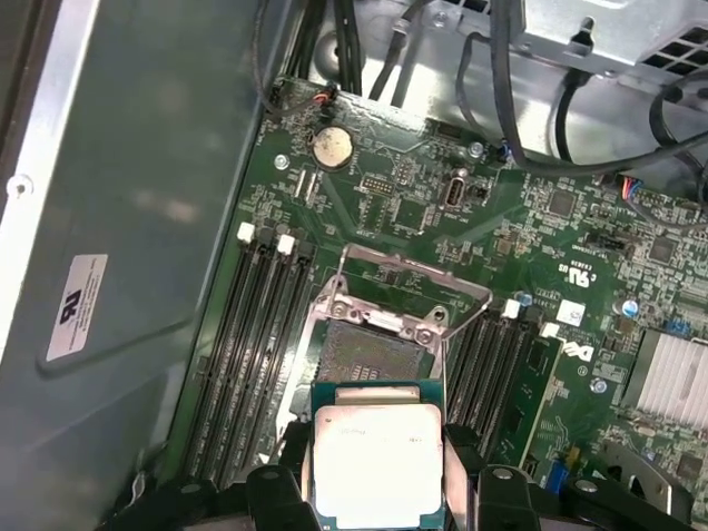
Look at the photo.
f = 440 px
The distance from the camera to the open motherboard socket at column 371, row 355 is 23 cm.
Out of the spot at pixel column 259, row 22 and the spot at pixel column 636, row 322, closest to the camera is the spot at pixel column 259, row 22.
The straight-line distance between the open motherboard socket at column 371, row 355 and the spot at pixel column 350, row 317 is 2 cm.
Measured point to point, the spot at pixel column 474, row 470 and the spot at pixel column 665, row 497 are 12 cm apart.
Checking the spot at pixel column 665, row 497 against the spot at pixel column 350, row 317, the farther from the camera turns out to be the spot at pixel column 350, row 317.
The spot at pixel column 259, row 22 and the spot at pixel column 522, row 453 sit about 23 cm from each other.
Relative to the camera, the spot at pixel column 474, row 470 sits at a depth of 11 cm.
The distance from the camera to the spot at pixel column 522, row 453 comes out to 20 cm.
